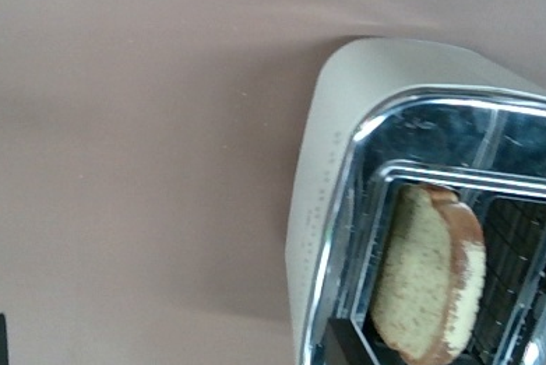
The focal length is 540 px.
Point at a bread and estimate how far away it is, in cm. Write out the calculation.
Position in the image: (429, 287)
Opposite edges: (410, 364), (452, 191)
Span in the image = √((452 − 410)² + (364 − 191)²) = 178 px
Physical span ≈ 10.2 cm
Distance from the camera = focal length × physical span ÷ span in the image = 540 × 10.2 ÷ 178 = 30.9 cm
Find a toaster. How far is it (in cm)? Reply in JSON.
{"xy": [407, 109], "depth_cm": 29.0}
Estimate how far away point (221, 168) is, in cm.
50.3
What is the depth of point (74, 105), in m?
0.492
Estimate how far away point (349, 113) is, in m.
0.323
